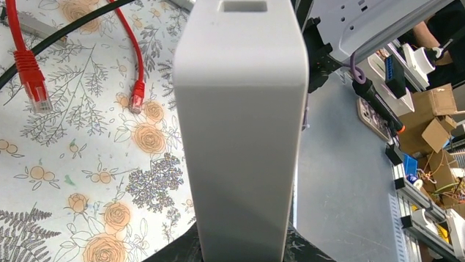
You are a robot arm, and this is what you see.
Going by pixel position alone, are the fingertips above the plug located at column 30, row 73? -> no
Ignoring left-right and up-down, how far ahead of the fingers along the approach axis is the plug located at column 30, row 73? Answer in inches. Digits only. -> 7.1
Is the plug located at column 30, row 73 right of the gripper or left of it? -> left
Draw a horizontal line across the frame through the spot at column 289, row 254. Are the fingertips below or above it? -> above
